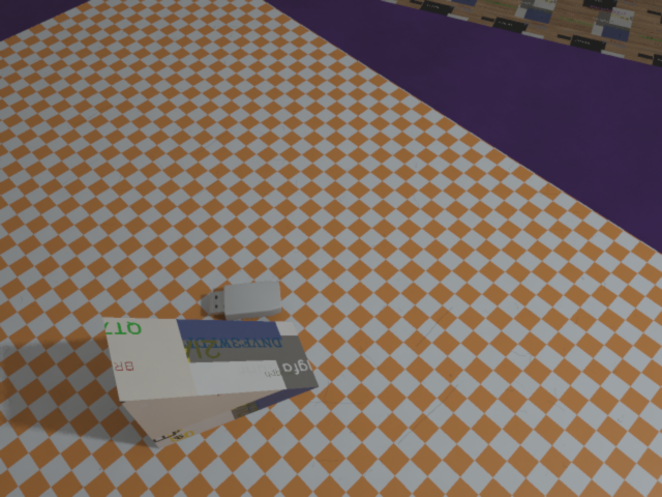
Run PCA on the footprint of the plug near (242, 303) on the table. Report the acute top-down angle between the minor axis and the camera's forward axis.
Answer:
7 deg
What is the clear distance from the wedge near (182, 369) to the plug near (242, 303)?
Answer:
8 mm
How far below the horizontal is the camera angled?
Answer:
55 deg
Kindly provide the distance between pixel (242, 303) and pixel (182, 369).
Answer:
72 mm
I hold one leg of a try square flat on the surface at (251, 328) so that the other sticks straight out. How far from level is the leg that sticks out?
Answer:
52 deg
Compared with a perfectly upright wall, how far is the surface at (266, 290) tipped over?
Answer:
89 deg
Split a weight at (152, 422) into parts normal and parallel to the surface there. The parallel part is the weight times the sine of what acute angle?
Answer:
90 deg
